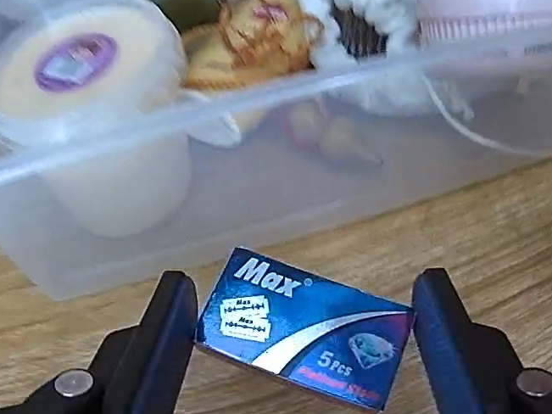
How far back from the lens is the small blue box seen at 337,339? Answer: ~0.113 meters
